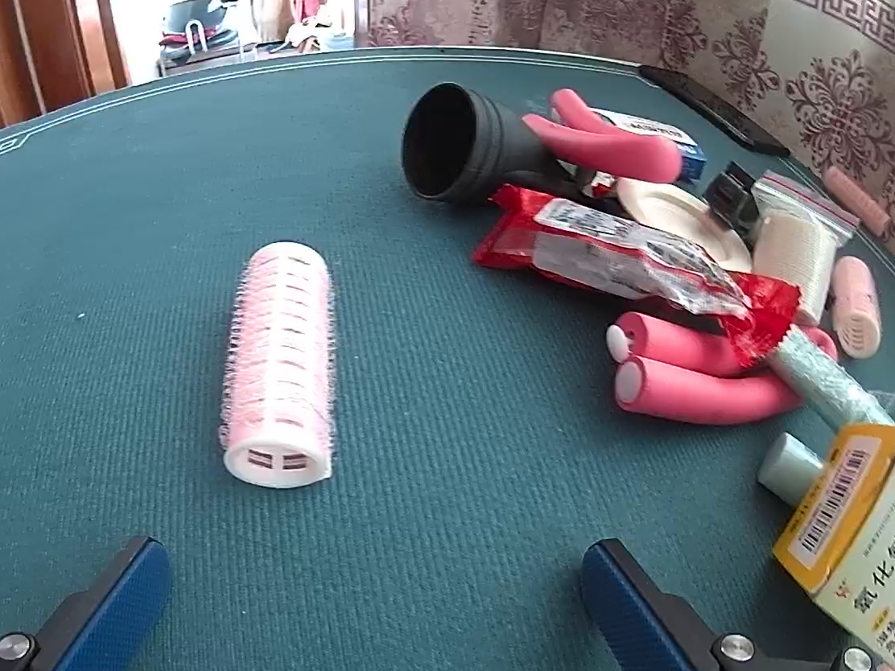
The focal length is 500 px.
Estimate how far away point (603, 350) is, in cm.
15.4
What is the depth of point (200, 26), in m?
2.09
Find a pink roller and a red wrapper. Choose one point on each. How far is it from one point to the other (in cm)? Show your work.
Pink roller: pixel (278, 378), depth: about 11.6 cm
Red wrapper: pixel (565, 240), depth: about 14.7 cm
Difference in the image plane: about 9.7 cm
Depth difference = 14.7 - 11.6 = 3.1 cm
Distance = sqrt(difference in the image plane^2 + depth difference^2) = sqrt(9.7^2 + 3.1^2) = 10.2 cm
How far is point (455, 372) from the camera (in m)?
0.15
